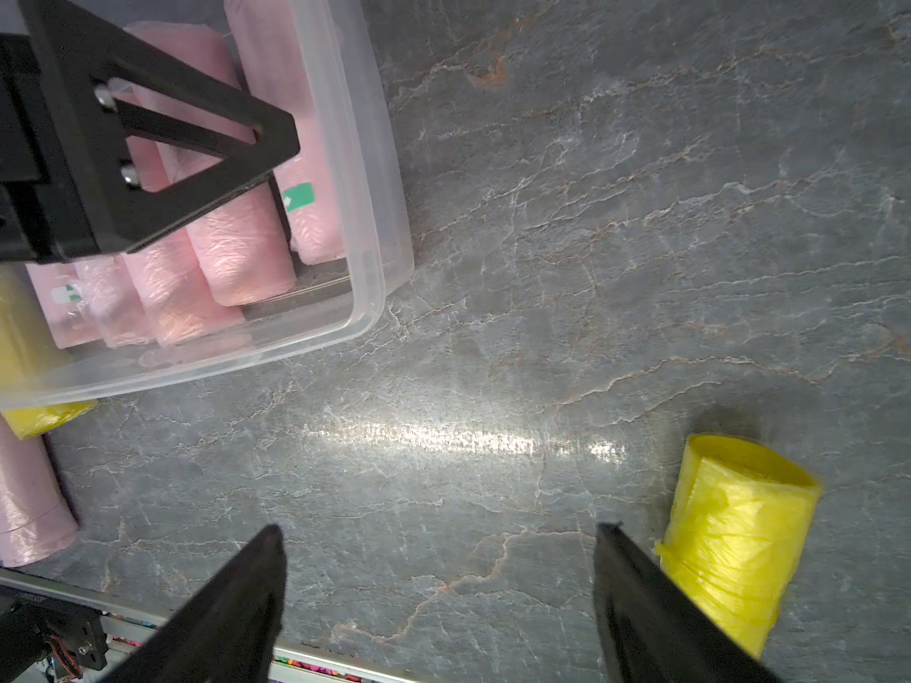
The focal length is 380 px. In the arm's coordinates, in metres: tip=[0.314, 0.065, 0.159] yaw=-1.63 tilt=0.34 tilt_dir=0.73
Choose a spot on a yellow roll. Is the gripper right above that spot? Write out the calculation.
Yellow roll: pixel (731, 533)
Where the gripper would land: (496, 366)
Gap right in the picture ≈ 0.115 m
Gap up in the picture ≈ -0.051 m
Picture right, in the arm's axes = (cos(yaw), sin(yaw)) = (cos(-1.63), sin(-1.63)) = (-0.059, -0.998)
Picture up, in the arm's axes = (-sin(yaw), cos(yaw)) = (0.998, -0.059)
Move = gap right * picture right + gap up * picture up = 0.115 * (-0.059, -0.998) + (-0.051) * (0.998, -0.059) = (-0.058, -0.112) m
Goal = tip + move = (0.314, 0.065) + (-0.058, -0.112) = (0.256, -0.047) m
Length of the move = sqrt((-0.058)^2 + (-0.112)^2) = 0.126 m
Lined up (within 0.02 m)? 0.126 >= 0.02, so no
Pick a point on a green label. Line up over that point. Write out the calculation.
Green label: pixel (299, 197)
Where the gripper would land: (496, 366)
Gap right in the picture ≈ -0.094 m
Gap up in the picture ≈ 0.089 m
Picture right, in the arm's axes = (cos(yaw), sin(yaw)) = (cos(-1.63), sin(-1.63)) = (-0.059, -0.998)
Picture up, in the arm's axes = (-sin(yaw), cos(yaw)) = (0.998, -0.059)
Move = gap right * picture right + gap up * picture up = -0.094 * (-0.059, -0.998) + 0.089 * (0.998, -0.059) = (0.094, 0.089) m
Goal = tip + move = (0.314, 0.065) + (0.094, 0.089) = (0.408, 0.154) m
Length of the move = sqrt(0.094^2 + 0.089^2) = 0.129 m
Lined up before the move (within 0.02 m)? 0.129 >= 0.02, so no
